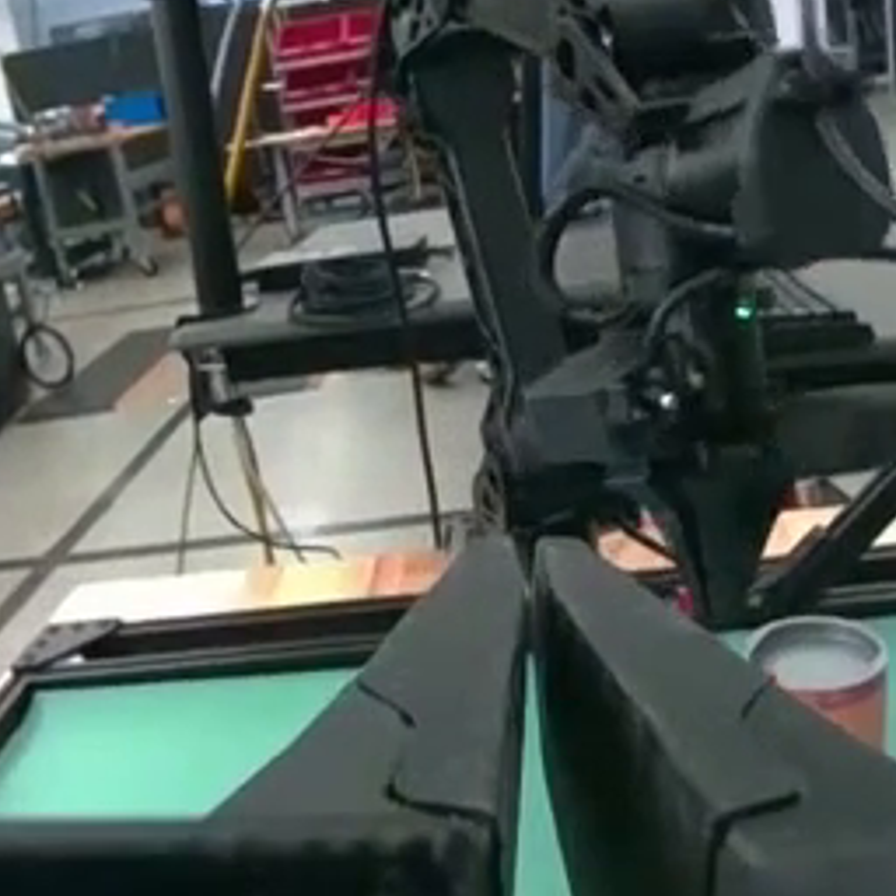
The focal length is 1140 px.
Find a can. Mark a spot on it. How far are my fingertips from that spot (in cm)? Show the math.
Where the fingertips would meet: pixel (528, 588), depth ~ 11.0 cm
Can: pixel (820, 656), depth ~ 54.1 cm
Ahead = object depth - fingertip depth = 54.1 - 11.0 = 43.1 cm
Right of the fingertips ~ 18.0 cm
Down from the fingertips ~ 10.8 cm
Straight-line distance = sqrt(ahead**2 + right**2 + down**2) = sqrt(43.1**2 + 18.0**2 + 10.8**2) = 47.9 cm
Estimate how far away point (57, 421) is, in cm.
451.8
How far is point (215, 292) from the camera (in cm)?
118.6
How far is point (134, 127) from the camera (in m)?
5.68
